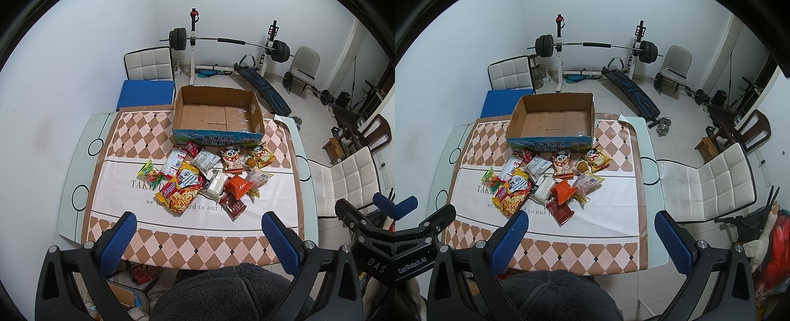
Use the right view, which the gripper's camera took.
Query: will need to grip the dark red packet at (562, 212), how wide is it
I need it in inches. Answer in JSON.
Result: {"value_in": 3.8}
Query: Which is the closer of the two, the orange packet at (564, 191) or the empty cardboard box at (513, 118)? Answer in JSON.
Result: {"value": "orange packet"}
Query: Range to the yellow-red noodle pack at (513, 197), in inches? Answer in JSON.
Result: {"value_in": 19.8}
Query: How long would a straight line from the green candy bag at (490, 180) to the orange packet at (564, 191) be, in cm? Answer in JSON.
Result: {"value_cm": 33.7}
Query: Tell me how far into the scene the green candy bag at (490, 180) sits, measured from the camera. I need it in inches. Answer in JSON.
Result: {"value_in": 20.8}
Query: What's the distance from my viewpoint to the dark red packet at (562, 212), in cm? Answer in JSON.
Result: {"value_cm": 51.9}
